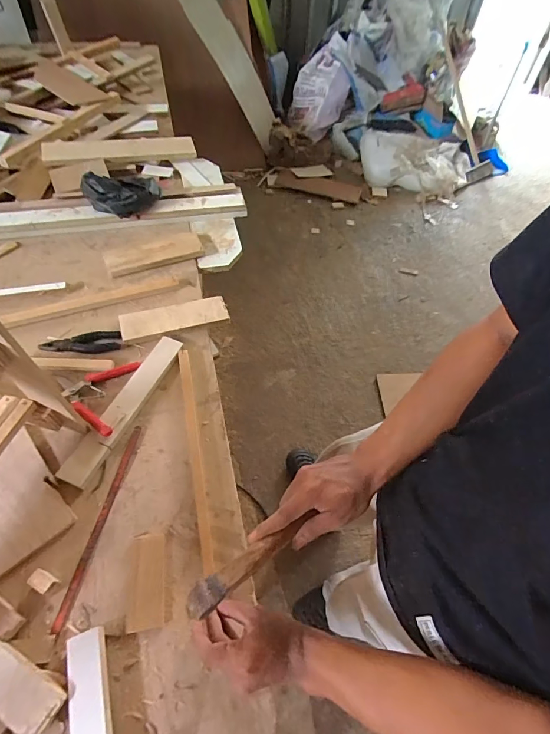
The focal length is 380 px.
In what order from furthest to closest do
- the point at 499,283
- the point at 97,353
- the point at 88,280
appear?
the point at 88,280
the point at 97,353
the point at 499,283

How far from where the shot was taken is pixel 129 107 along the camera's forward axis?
128.9 cm

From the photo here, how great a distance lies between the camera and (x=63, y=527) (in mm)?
583

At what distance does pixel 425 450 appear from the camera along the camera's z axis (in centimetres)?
46.3

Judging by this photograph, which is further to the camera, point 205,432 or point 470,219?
point 470,219

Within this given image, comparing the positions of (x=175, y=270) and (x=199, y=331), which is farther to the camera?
(x=175, y=270)

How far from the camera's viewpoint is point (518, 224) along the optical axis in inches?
90.75

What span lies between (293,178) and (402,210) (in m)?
0.736

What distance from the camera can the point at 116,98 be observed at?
50.83 inches

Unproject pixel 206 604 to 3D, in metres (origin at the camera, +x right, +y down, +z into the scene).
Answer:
(-0.067, 0.235, 0.395)

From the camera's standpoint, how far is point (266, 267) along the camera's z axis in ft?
6.233

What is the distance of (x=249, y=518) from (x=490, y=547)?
108.3 centimetres

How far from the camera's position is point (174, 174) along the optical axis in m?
1.111

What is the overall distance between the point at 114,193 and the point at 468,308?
65.62 inches

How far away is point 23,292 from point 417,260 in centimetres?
188.2

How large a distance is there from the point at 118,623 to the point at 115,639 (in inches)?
0.68

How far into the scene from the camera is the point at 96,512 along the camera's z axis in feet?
1.957

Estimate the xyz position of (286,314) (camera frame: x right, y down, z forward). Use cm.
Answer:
(5.9, -25.3, 176.9)

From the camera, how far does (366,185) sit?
8.002 ft

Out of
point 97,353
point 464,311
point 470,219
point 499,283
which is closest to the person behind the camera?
point 499,283

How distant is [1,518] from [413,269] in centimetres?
199.5

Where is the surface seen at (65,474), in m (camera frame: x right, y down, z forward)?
(-0.325, 0.165, 0.615)

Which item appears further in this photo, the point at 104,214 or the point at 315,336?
the point at 315,336
